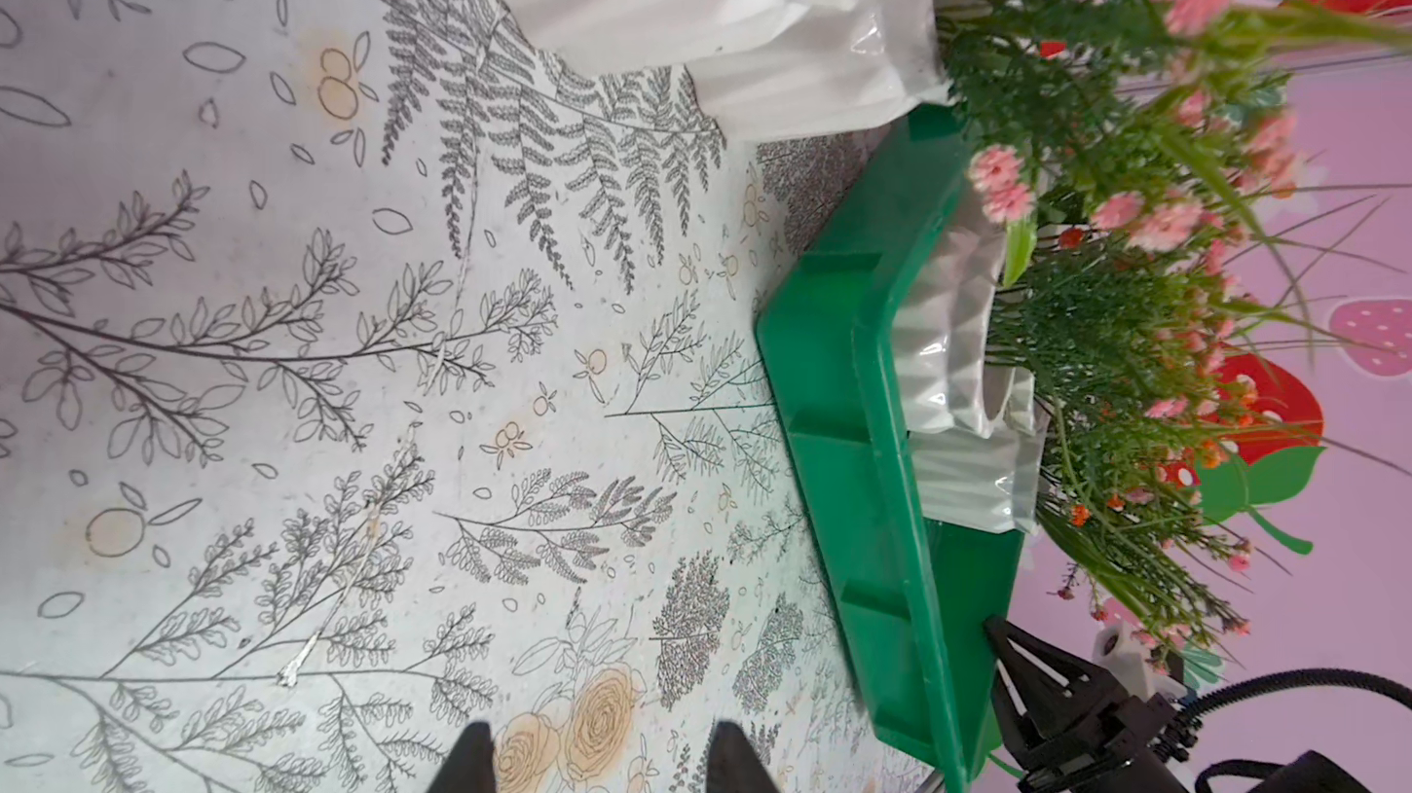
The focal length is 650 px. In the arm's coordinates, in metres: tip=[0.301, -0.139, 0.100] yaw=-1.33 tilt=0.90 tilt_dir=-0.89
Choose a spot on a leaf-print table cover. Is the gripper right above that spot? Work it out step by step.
Leaf-print table cover: at (240, 440)
Spot straight below the gripper: (327, 568)
Offset right in the image ≈ -0.017 m
Offset up in the image ≈ 0.031 m
Image right, in the arm's axes = (cos(yaw), sin(yaw)) = (cos(-1.33), sin(-1.33)) = (0.238, -0.971)
Image up, in the arm's axes = (-sin(yaw), cos(yaw)) = (0.971, 0.238)
Move = offset right · image right + offset up · image up = -0.017 · (0.238, -0.971) + 0.031 · (0.971, 0.238) = (0.026, 0.024) m
Target = tip + move = (0.301, -0.139) + (0.026, 0.024) = (0.327, -0.115) m
Distance to move = √(0.026² + 0.024²) = 0.035 m
Lined up (within 0.02 m)? 0.035 ≥ 0.02, so no
